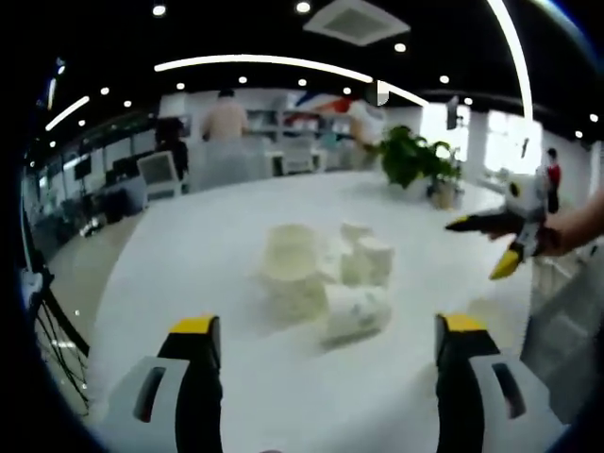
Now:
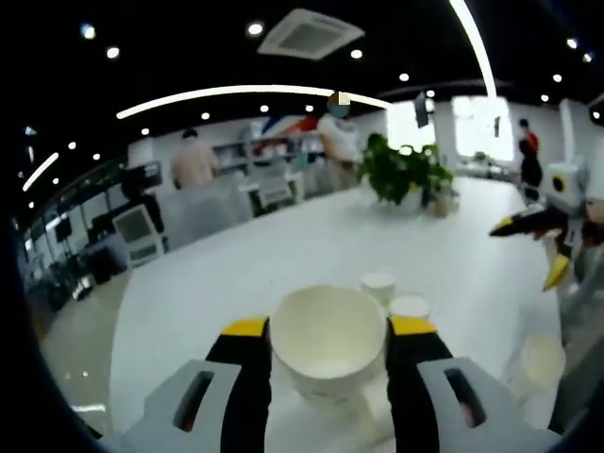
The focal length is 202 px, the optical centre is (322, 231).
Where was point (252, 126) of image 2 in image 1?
[288, 97]
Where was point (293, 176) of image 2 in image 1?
[318, 151]
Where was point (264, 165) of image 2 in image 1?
[293, 136]
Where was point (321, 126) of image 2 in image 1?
[353, 109]
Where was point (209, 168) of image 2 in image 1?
[239, 128]
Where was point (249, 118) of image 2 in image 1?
[286, 89]
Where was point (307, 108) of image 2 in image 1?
[344, 90]
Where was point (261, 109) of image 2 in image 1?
[299, 82]
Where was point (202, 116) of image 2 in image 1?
[239, 80]
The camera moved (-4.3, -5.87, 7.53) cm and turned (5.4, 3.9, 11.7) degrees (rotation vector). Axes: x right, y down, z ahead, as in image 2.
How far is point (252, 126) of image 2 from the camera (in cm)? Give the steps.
Match in image 1: (288, 97)
Lens distortion: too large to triangulate
Depth by eye: about 438.7 cm
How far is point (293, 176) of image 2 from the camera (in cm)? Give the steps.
Match in image 1: (318, 151)
Lens distortion: small
Corrected for the turn = (318, 151) rotated by (-5.4, -3.9, -11.7) degrees = (291, 176)
Parallax in x = 291 - 293 = -2 px, too small to triangulate
Depth by eye: about 293.3 cm
